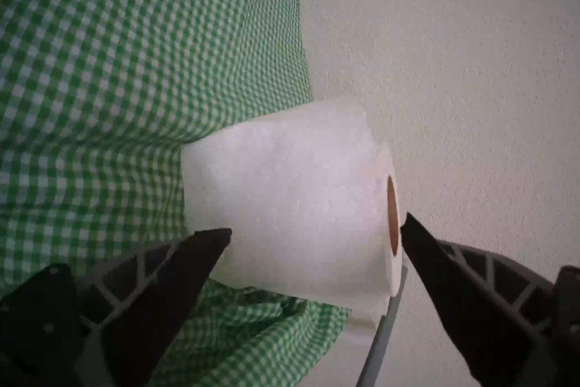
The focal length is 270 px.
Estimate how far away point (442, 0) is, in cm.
29.2
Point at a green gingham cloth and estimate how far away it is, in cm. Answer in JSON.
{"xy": [130, 21], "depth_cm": 9.7}
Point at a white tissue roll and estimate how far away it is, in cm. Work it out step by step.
Pixel: (299, 180)
Opposite edges: (284, 111), (298, 297)
Size in pixels = √((298 - 284)² + (297 - 111)²) = 187 px
Real size ≈ 9.6 cm
Distance from the camera = focal length · real size / size in pixels = 270 · 9.6 / 187 = 13.9 cm
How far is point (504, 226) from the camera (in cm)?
31.7
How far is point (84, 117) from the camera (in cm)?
7.8
